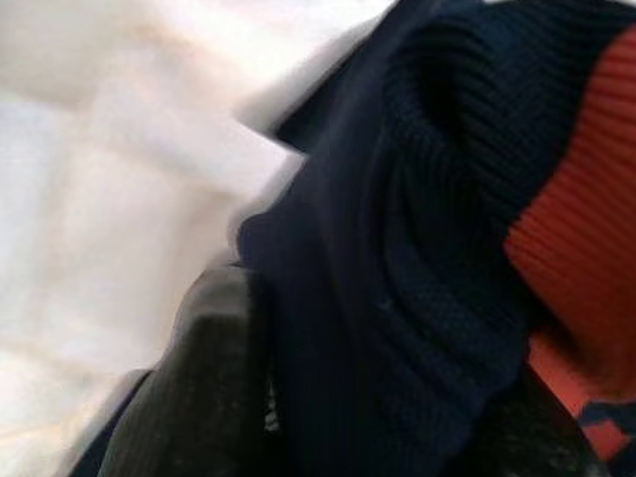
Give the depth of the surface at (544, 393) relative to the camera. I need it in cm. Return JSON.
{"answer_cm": 6.2}
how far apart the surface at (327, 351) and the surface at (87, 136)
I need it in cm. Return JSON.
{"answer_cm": 66.6}
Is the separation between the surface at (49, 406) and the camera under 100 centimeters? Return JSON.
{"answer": true}
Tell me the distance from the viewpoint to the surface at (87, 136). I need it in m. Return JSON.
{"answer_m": 0.662}
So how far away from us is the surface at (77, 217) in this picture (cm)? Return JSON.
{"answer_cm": 65.0}
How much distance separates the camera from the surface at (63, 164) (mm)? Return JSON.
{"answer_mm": 661}
